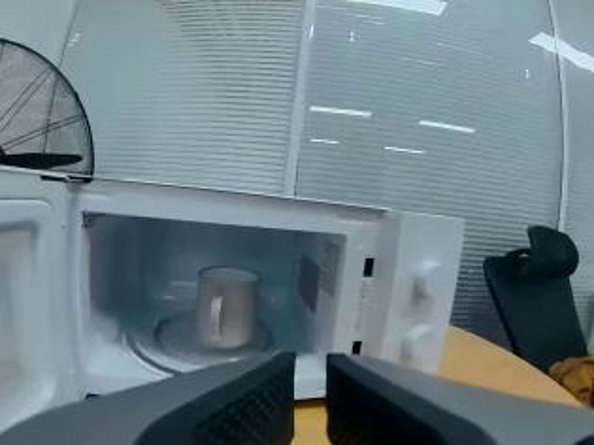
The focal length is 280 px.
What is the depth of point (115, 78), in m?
0.938
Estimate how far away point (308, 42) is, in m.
0.925
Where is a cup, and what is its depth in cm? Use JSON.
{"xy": [223, 289], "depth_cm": 33.7}
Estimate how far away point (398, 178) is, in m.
0.940
